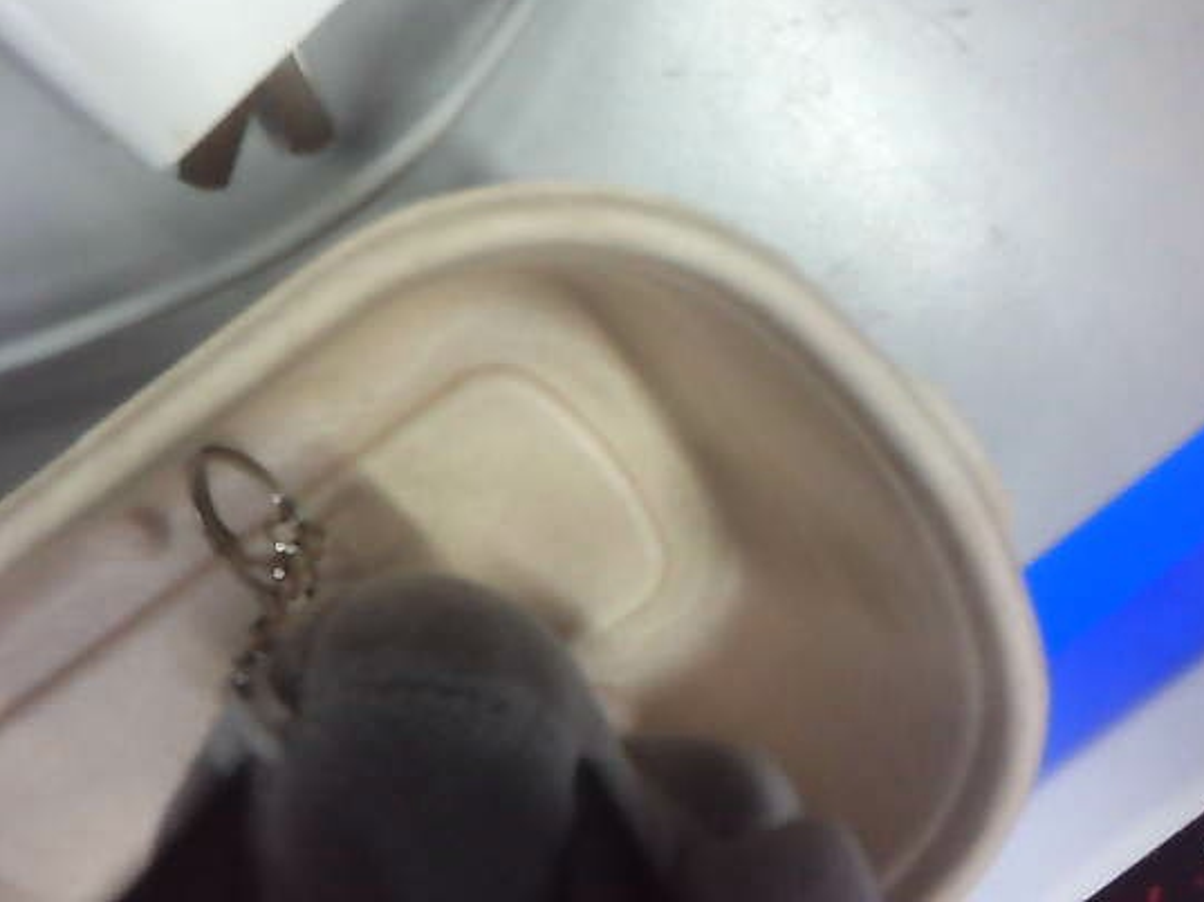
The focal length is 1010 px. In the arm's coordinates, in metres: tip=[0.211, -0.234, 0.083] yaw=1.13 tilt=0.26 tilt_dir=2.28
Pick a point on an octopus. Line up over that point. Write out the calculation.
Octopus: at (456, 746)
Spot straight below the gripper: (419, 774)
Error right in the image ≈ 0.003 m
Error up in the image ≈ 0.007 m
Image right, in the arm's axes = (cos(yaw), sin(yaw)) = (cos(1.13), sin(1.13)) = (0.427, 0.904)
Image up, in the arm's axes = (-sin(yaw), cos(yaw)) = (-0.904, 0.427)
Move = error right * image right + error up * image up = 0.003 * (0.427, 0.904) + 0.007 * (-0.904, 0.427) = (-0.005, 0.006) m
New position = tip + move = (0.211, -0.234) + (-0.005, 0.006) = (0.206, -0.228) m
Distance to move = sqrt((-0.005)^2 + 0.006^2) = 0.008 m
Lined up before moving (within 0.02 m)? 0.008 < 0.02, so yes
